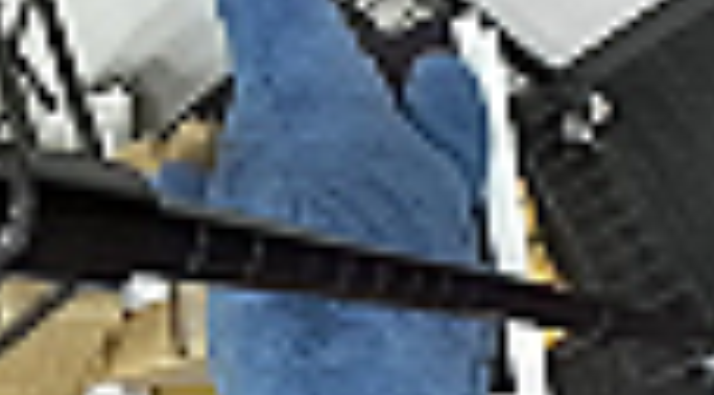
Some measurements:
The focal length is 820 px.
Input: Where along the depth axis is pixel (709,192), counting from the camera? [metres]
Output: 1.079 m, roughly.
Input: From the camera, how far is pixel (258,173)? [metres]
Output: Close to 0.457 m.
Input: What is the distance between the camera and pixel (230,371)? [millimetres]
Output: 424 mm, roughly.
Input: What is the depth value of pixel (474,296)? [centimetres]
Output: Maybe 40.2 cm.
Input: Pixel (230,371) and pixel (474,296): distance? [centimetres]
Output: Best guess: 13.2 cm.
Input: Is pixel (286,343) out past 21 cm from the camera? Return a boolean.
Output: True
